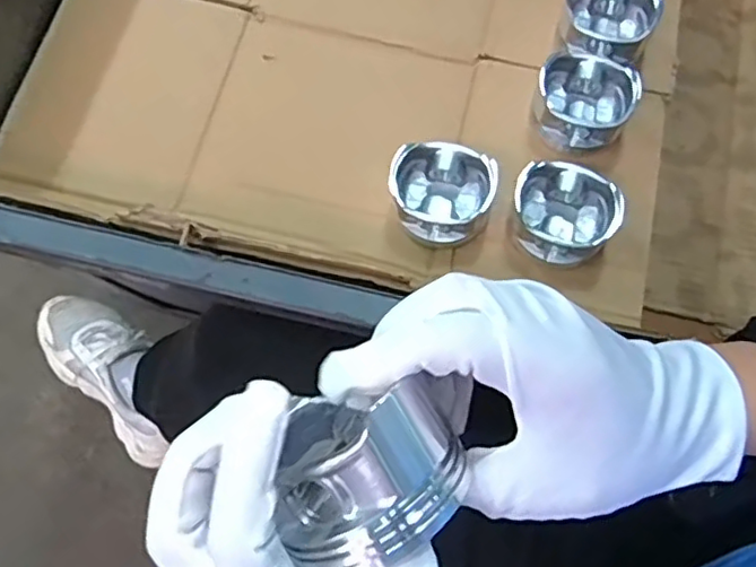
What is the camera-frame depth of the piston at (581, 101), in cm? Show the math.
Opposite edges: (534, 99), (640, 99)
Real size across the view ≈ 8.4 cm
Size in the image = 640 - 534 = 106 px
Focal length ≈ 680 px
Distance = focal length × real size / size in the image = 680 × 8.4 / 106 = 53.9 cm
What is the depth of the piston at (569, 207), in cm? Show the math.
Opposite edges: (513, 212), (626, 212)
Real size across the view ≈ 8.4 cm
Size in the image = 626 - 513 = 113 px
Distance = focal length × real size / size in the image = 680 × 8.4 / 113 = 50.5 cm
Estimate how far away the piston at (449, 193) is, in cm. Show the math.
Opposite edges: (387, 186), (498, 186)
Real size across the view ≈ 8.4 cm
Size in the image = 498 - 387 = 111 px
Distance = focal length × real size / size in the image = 680 × 8.4 / 111 = 51.5 cm
